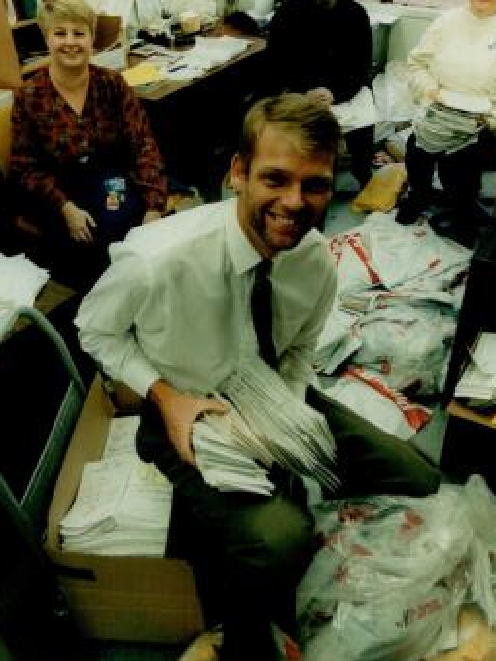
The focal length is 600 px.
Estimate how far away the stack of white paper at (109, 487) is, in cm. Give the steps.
Edges: (115, 417), (115, 556)
Physical size ~ 30.2 cm
Size in the image = 556 - 417 = 139 px
Depth = focal length * physical size / size in the image = 600 * 30.2 / 139 = 130.4 cm
